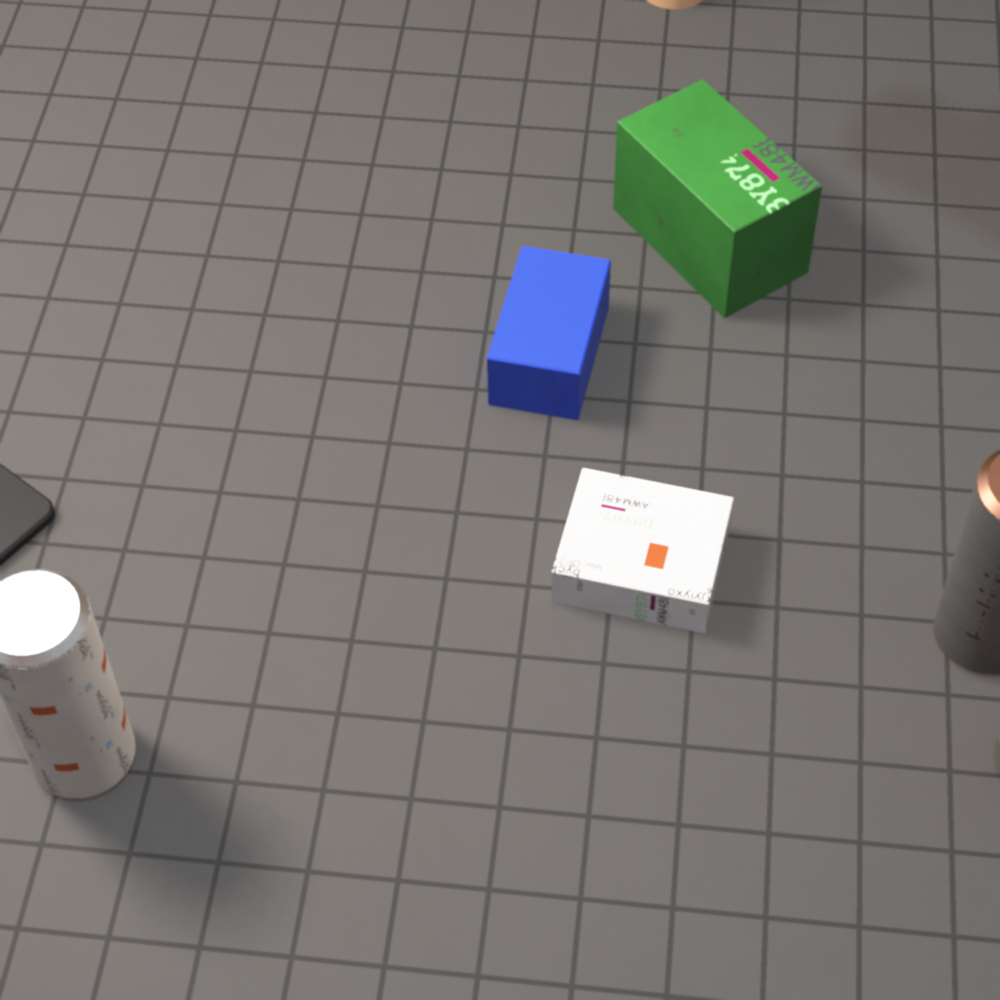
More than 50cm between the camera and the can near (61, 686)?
Yep
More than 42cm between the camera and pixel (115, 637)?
Yep
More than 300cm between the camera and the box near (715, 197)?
Nope
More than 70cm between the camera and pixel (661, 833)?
Yep
